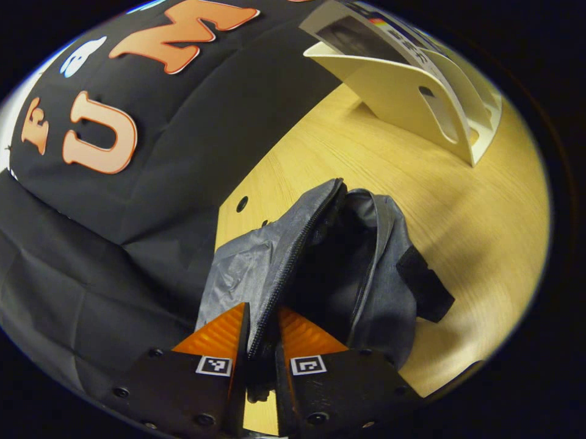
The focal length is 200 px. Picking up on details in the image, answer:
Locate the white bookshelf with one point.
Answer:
[403, 91]

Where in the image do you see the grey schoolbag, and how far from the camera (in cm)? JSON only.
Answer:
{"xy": [385, 287], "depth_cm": 16.9}

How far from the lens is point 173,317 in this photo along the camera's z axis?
0.596 metres

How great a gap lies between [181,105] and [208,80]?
114 mm

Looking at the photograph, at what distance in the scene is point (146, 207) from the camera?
0.598 metres

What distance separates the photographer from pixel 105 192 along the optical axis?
0.483 m

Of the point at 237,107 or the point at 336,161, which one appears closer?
the point at 336,161

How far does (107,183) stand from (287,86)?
74.0cm

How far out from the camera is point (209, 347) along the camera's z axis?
69mm

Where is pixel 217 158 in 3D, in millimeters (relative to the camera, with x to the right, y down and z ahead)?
(-237, -228, 566)

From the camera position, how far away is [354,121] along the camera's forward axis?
366mm

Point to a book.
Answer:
[355, 33]

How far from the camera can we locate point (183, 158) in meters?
0.521

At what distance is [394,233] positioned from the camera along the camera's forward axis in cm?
19.4

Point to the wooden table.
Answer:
[476,226]

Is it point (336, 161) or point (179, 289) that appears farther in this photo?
point (179, 289)

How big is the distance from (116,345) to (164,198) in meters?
0.669

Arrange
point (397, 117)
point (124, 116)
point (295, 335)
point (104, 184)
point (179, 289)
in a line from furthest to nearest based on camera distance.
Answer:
point (179, 289) > point (104, 184) > point (124, 116) > point (397, 117) > point (295, 335)

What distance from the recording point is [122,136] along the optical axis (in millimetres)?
376

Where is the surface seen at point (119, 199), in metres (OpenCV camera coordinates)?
(-0.659, -0.095, 0.529)

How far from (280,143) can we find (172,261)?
0.742m
